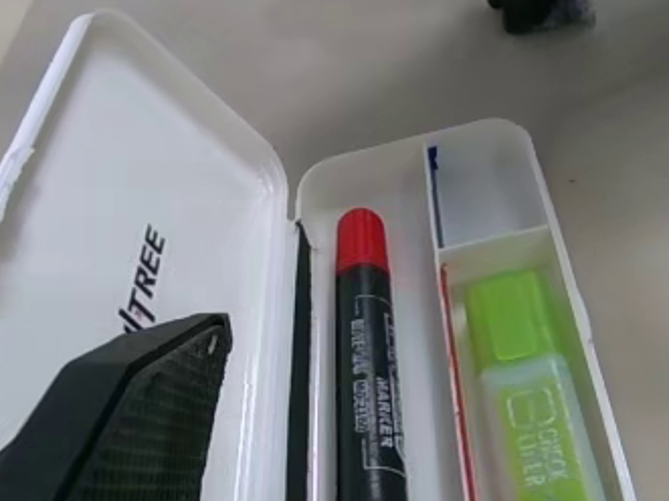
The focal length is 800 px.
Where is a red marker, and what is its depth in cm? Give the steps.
Location: (366, 386)
Opposite edges: (336, 387), (397, 387)
Span in pixels = 397 − 336 = 61 px
Real span ≈ 1.7 cm
Depth = focal length × real span / span in pixels = 800 × 1.7 / 61 = 22.3 cm
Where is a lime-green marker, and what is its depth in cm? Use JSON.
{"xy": [554, 479], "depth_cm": 20.1}
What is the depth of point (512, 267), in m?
0.252
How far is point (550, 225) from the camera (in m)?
0.251
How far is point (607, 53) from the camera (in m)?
0.330
